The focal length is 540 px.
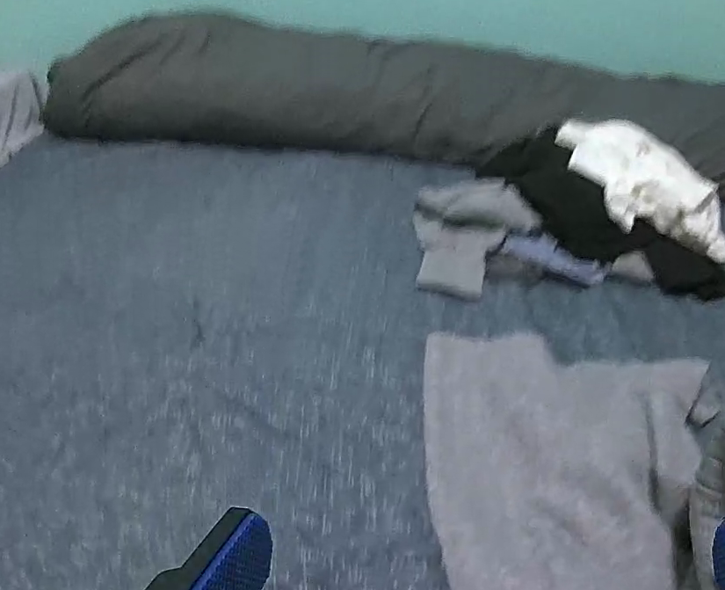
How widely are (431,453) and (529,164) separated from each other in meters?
0.467

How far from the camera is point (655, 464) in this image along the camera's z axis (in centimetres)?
39.7

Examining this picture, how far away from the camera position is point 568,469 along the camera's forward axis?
14.67 inches

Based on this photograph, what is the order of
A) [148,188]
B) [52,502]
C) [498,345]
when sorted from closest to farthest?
1. [52,502]
2. [498,345]
3. [148,188]

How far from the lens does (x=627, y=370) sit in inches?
19.30

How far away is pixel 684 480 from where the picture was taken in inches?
14.74

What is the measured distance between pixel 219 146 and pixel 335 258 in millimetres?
438

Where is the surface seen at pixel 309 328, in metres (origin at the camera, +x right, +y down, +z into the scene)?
(-0.054, 0.033, 0.553)

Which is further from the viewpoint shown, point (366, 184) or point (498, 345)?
point (366, 184)

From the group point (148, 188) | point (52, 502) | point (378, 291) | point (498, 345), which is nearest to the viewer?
point (52, 502)

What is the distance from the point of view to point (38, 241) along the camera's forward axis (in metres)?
0.687

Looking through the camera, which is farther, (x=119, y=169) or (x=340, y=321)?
(x=119, y=169)

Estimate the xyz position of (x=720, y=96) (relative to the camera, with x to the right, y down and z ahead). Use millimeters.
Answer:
(737, -459, 931)

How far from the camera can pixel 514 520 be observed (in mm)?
345

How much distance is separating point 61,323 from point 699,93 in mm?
1210

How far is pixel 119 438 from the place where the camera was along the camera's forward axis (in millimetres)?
424

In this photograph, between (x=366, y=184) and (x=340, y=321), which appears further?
(x=366, y=184)

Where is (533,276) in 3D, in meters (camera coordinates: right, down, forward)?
(0.211, -0.025, 0.648)

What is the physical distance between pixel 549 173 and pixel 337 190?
1.027 feet

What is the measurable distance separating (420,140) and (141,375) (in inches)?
24.39

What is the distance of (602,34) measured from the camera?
3.580 ft

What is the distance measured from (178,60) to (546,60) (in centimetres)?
73.8

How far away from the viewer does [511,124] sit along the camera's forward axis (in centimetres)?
90.4
